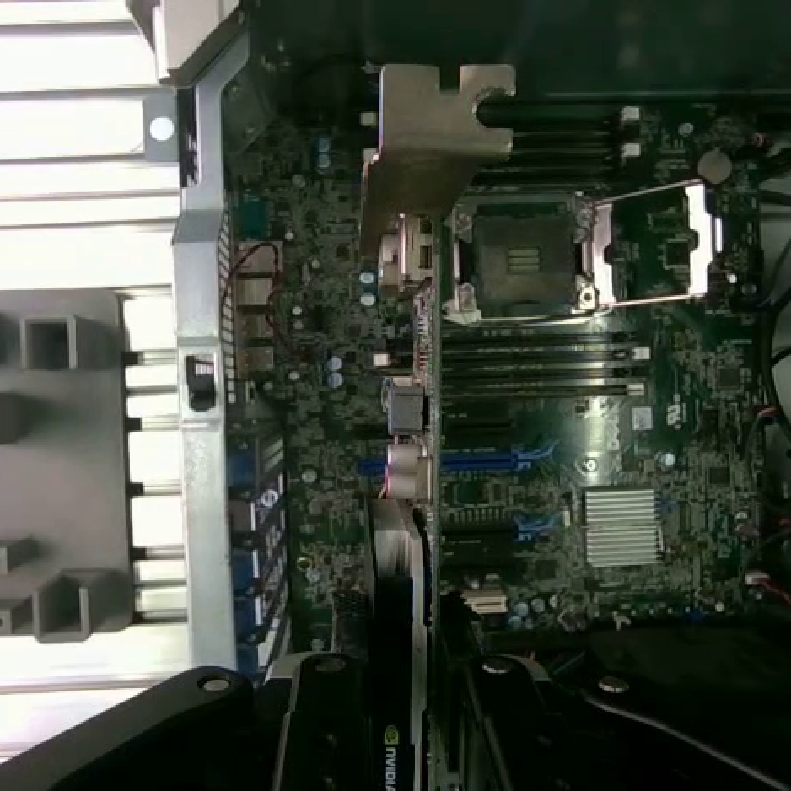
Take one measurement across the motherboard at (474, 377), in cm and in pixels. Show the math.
Physical span ≈ 29.3 cm
Opposite edges: (257, 388), (753, 365)
Span in pixels = sqrt((753 - 257)^2 + (388 - 365)^2) = 497 px
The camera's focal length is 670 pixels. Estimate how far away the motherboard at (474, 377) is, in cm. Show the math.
Depth = focal length * physical span / span in pixels = 670 * 29.3 / 497 = 39.5 cm
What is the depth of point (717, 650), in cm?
34.0
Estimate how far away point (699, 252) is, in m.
0.34
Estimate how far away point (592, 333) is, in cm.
38.7
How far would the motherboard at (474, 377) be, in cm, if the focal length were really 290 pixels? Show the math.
Depth = focal length * physical span / span in pixels = 290 * 29.3 / 497 = 17.1 cm
